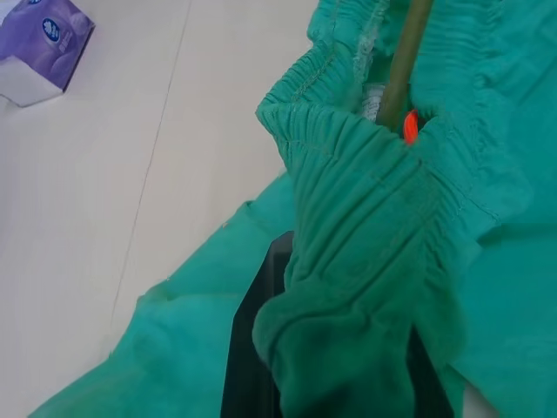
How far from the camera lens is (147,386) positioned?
155 millimetres

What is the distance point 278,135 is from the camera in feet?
0.28

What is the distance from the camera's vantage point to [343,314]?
64 mm

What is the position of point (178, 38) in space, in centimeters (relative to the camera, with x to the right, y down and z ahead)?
(-9.6, -16.6, 32.7)

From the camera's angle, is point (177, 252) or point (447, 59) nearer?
point (447, 59)

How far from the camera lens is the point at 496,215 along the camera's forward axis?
0.348ft

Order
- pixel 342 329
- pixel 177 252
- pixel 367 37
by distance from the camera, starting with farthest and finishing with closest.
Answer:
pixel 177 252 > pixel 367 37 > pixel 342 329

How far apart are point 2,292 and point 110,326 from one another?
0.16m

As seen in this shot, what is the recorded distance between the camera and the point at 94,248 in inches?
10.15

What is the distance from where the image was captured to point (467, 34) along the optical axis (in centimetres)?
11.6

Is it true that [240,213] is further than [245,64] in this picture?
No

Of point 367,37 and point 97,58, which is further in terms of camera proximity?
point 97,58

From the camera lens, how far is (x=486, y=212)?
0.10m

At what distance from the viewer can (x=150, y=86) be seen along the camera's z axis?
318mm

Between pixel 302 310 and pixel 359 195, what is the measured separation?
0.02 m

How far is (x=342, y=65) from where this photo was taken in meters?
0.11

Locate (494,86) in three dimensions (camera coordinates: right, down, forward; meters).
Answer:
(0.073, -0.042, 0.115)

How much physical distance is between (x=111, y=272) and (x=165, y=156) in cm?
9.2

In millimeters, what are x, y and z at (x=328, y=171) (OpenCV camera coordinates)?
(10, -8, 67)

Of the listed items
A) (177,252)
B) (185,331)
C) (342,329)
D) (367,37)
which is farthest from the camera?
(177,252)

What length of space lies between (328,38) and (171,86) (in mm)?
221

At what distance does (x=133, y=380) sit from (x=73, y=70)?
418 millimetres

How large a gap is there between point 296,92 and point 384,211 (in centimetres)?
5.8
